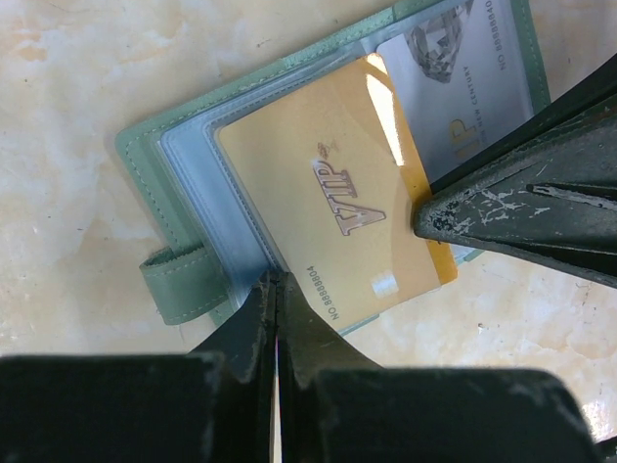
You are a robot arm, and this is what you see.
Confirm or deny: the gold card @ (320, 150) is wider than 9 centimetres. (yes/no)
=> No
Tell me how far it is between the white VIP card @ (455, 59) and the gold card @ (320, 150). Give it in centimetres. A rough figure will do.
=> Roughly 6 centimetres
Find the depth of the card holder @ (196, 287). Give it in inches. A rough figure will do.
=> Roughly 6 inches
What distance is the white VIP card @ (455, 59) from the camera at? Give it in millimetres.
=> Roughly 151 millimetres
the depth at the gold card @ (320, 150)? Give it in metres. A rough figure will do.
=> Roughly 0.13 metres
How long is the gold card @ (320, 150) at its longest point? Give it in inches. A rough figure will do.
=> Roughly 3 inches
